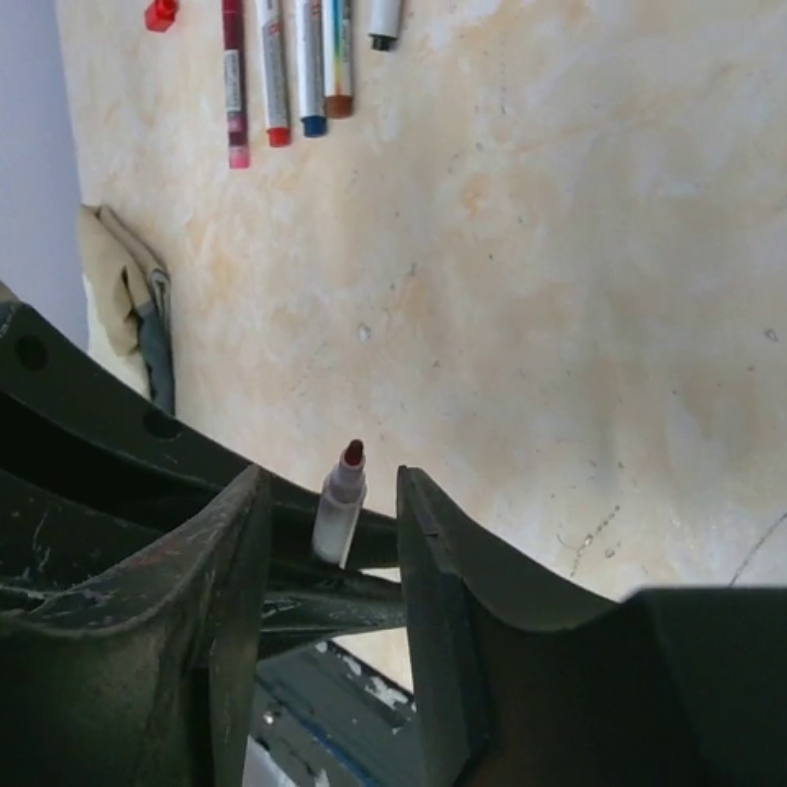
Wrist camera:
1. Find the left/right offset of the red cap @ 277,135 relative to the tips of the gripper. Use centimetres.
left: 3.1 cm
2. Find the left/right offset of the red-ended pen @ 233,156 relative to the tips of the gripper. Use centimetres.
left: 6.0 cm
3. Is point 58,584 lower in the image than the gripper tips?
yes
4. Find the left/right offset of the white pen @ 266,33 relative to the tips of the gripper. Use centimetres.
left: 3.5 cm
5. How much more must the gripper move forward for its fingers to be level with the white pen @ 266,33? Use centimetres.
about 24.0 cm
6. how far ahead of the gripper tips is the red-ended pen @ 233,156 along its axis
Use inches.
about 9.6 in
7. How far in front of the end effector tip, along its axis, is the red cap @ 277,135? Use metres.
about 0.212 m
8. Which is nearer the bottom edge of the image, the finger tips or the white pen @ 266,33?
the finger tips
